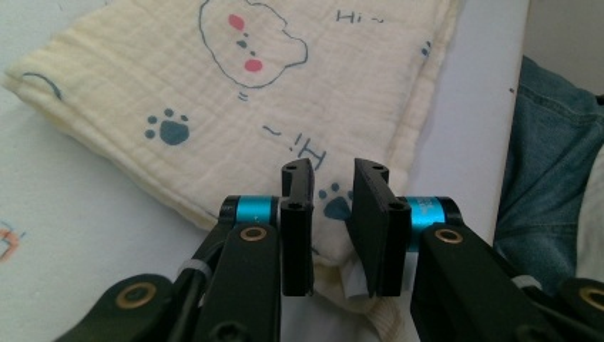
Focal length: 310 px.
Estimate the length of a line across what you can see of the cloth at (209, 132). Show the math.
True size ≈ 15.3 cm
Endpoints: (20, 98), (408, 168)
Size in the image = √((408 − 20)² + (168 − 98)²) = 394 px
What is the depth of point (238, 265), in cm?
5.8
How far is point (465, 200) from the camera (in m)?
0.13
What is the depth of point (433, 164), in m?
0.14
